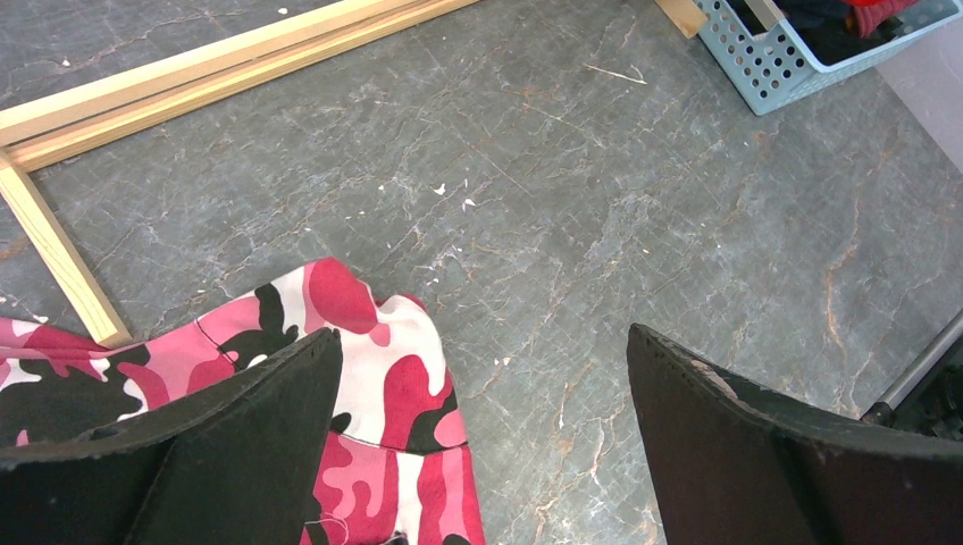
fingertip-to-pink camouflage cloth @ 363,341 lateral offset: left 7.4 cm
